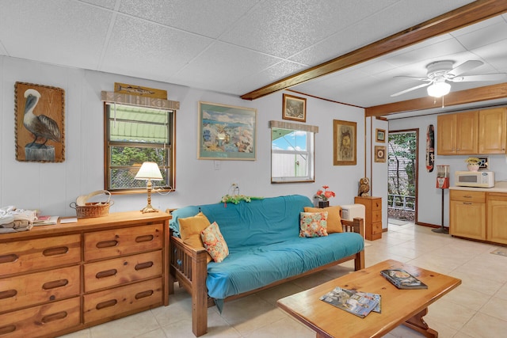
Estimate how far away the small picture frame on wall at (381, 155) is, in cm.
565.4
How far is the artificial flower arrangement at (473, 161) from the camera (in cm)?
525.0
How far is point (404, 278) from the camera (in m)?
2.16
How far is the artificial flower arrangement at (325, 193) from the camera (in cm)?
452.3
